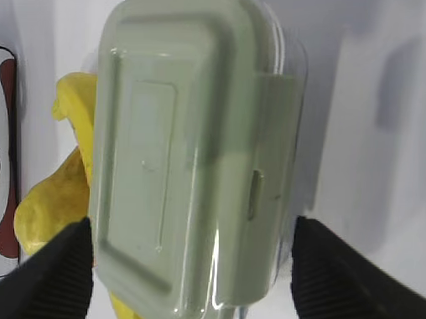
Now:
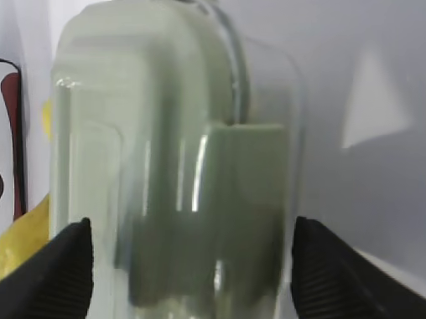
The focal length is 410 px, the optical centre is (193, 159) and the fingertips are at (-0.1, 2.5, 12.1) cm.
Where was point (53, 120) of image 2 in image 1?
[101, 85]
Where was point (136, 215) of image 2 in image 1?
[188, 147]
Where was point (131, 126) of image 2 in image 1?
[187, 82]
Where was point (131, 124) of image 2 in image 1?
[187, 80]
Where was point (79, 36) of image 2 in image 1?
[132, 16]
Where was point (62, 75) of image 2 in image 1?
[114, 46]
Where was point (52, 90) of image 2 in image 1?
[101, 60]
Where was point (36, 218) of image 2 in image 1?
[58, 180]
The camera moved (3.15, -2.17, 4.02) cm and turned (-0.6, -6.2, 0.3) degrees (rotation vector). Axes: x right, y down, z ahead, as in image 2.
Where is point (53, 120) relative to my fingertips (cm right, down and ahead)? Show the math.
Same point in image 1: (101, 85)
Lens distortion: small
With the camera's turn undone = (101, 85) rotated by (0.6, 6.2, -0.3) degrees = (146, 82)
Disparity in x = 146 - 53 = 93 px
Pixels from centre = 146 - 193 = -47 px
Depth = (focal length * move right - pixels from centre * move ahead) / disparity = (410 * 3.15 - (-47) * 4.02) / 93 = (1291.5 - (-188.94)) / 93 = 1480.44 / 93 = 15.9 cm
Right of the camera = (x - centre x) * depth / focal length = (53 - 193) * 15.9 / 410 = -5.4 cm
Down from the camera = (y - centre y) * depth / focal length = (120 - 159) * 15.9 / 410 = -1.5 cm
From the fingertips = (right, down, depth) - fingertips = (-5.4, -1.5, 15.9) - (-0.1, 2.5, 12.1) = (-5.3, -4.0, 3.8) cm
Between the fingers? no
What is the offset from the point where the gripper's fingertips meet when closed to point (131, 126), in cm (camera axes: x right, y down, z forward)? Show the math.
Same point in image 1: (187, 82)
Lens distortion: small
With the camera's turn undone = (187, 82) rotated by (0.6, 6.2, -0.3) degrees = (231, 77)
Disparity in x = 231 - 131 = 100 px
Pixels from centre = 231 - 193 = 38 px
Depth = (focal length * move right - pixels from centre * move ahead) / disparity = (410 * 3.15 - 38 * 4.02) / 100 = (1291.5 - 152.76) / 100 = 1138.74 / 100 = 11.4 cm
Right of the camera = (x - centre x) * depth / focal length = (131 - 193) * 11.4 / 410 = -1.7 cm
Down from the camera = (y - centre y) * depth / focal length = (126 - 159) * 11.4 / 410 = -0.9 cm
From the fingertips = (right, down, depth) - fingertips = (-1.7, -0.9, 11.4) - (-0.1, 2.5, 12.1) = (-1.6, -3.4, -0.7) cm
Between the fingers? no
